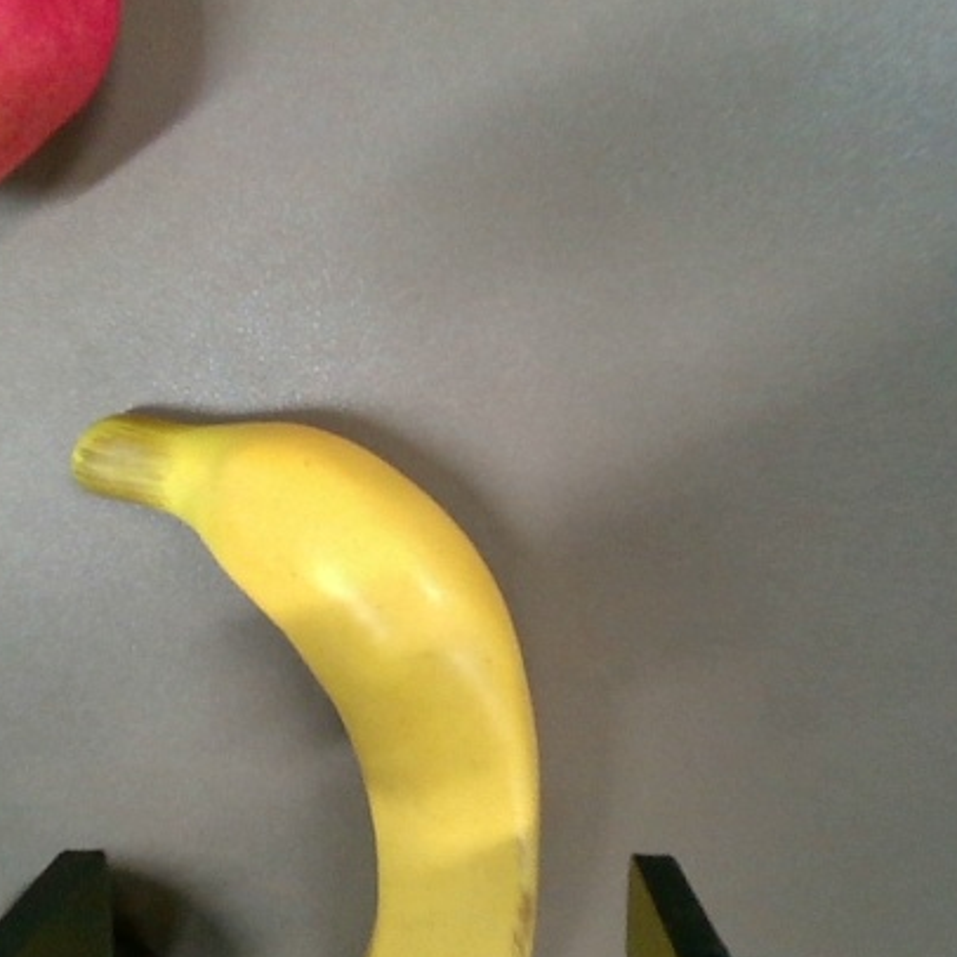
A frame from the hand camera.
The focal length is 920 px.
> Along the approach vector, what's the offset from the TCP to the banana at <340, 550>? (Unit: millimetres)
about 6 mm
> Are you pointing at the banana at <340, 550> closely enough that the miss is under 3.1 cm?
no
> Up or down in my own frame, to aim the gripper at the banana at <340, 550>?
up
